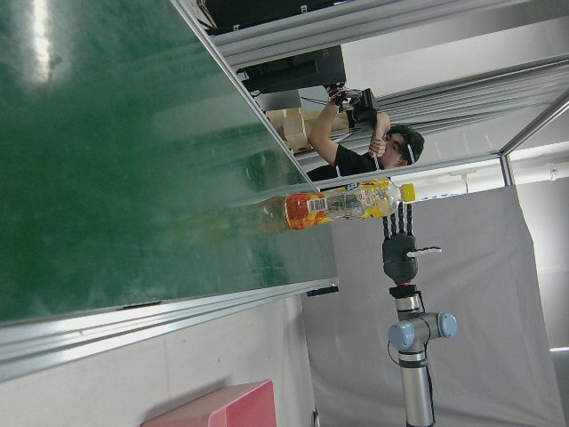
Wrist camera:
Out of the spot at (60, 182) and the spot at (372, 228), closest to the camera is the spot at (60, 182).
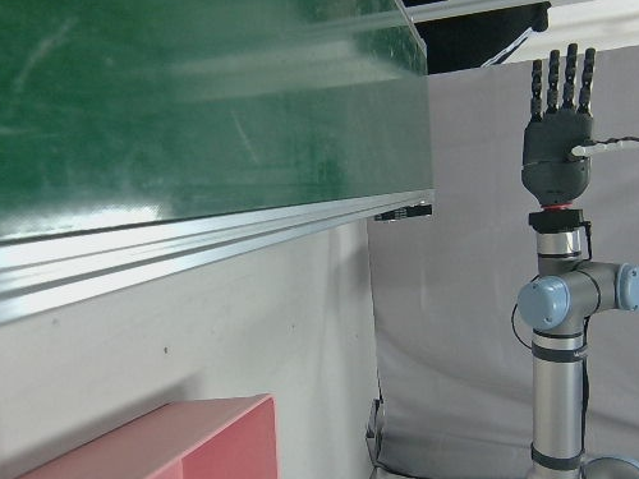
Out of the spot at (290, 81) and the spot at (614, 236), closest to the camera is the spot at (290, 81).
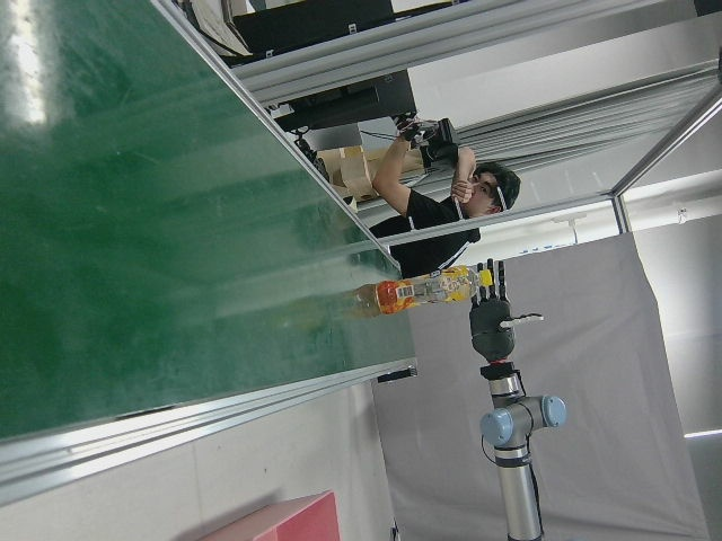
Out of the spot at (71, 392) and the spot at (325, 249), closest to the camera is the spot at (71, 392).
